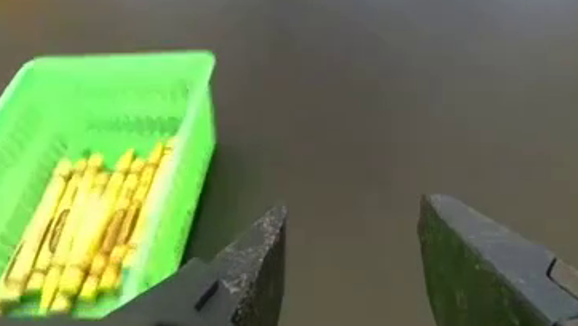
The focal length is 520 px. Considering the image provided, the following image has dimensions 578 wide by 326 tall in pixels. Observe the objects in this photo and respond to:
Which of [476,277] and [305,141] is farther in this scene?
[305,141]

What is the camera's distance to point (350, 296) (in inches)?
9.23

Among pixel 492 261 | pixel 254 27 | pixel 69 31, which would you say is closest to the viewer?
pixel 492 261

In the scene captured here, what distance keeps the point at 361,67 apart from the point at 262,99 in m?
0.066

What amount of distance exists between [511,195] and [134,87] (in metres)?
0.204

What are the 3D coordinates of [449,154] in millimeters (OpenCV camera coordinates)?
(85, -5, 273)

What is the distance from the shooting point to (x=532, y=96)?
11.32 inches

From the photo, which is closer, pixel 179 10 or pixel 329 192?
pixel 329 192

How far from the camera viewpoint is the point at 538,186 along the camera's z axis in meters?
0.253

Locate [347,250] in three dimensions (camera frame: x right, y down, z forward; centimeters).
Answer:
(2.8, 4.1, 24.9)

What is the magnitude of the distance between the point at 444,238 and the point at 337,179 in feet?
0.613

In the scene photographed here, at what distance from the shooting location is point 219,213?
27.4 cm

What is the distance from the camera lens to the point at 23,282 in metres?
0.252

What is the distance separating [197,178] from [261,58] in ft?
0.377

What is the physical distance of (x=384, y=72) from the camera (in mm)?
319

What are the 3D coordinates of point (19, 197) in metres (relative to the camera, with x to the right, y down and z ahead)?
(-0.141, 0.018, 0.273)

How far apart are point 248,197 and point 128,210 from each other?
0.062 meters

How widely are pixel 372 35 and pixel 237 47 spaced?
3.71 inches

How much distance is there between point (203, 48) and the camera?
363 mm

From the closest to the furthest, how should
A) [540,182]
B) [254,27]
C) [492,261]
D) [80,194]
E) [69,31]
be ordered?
1. [492,261]
2. [540,182]
3. [80,194]
4. [254,27]
5. [69,31]

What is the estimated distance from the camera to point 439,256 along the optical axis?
0.297 ft

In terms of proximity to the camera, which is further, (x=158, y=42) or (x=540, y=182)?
(x=158, y=42)

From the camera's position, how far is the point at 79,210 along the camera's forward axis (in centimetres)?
27.4
